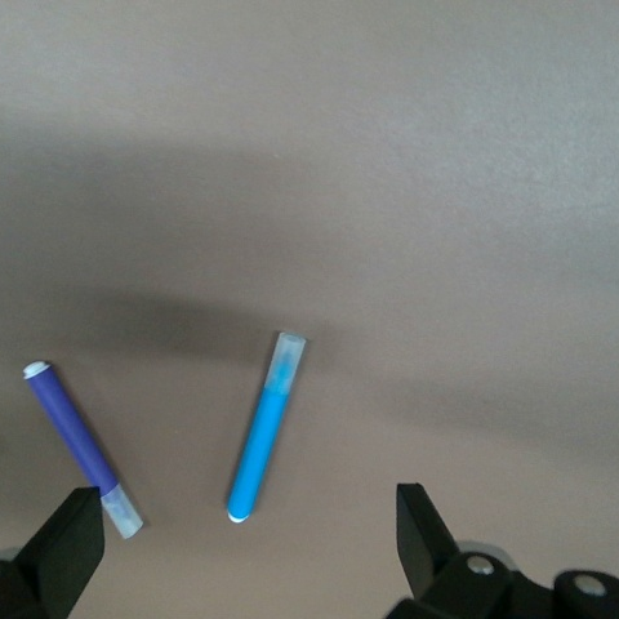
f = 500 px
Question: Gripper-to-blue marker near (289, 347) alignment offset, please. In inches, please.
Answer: 0.6 in to the right, then 0.9 in up

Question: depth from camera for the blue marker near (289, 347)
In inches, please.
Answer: About 11.5 in

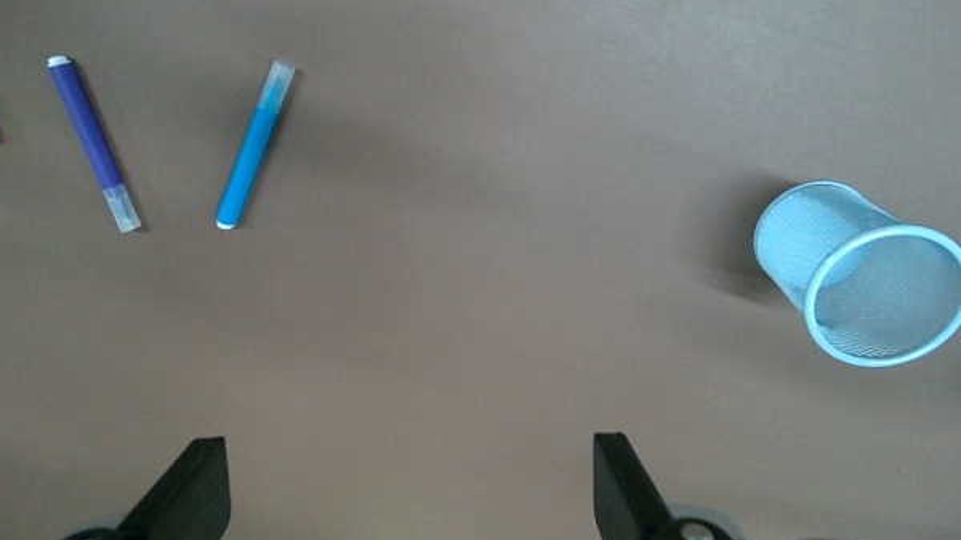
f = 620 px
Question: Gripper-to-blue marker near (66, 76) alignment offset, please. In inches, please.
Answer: 10.1 in to the left, then 5.0 in up

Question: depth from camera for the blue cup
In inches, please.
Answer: About 16.3 in

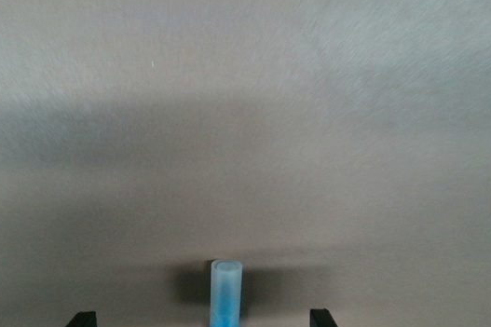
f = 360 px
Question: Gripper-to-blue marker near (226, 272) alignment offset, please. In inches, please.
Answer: 0.4 in to the right, then 0.5 in up

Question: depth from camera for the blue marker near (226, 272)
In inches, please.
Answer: About 7.2 in

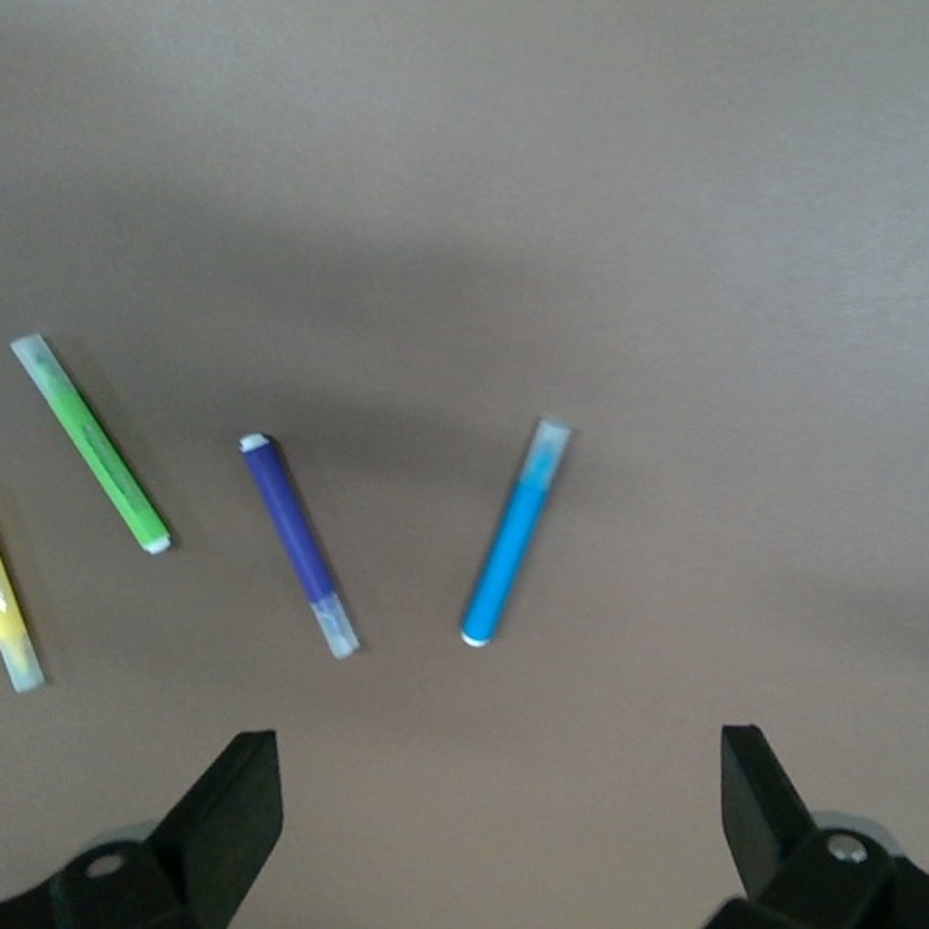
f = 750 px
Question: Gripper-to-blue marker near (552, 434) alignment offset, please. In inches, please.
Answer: 0.6 in to the right, then 2.0 in up

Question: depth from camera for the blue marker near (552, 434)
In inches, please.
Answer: About 15.1 in

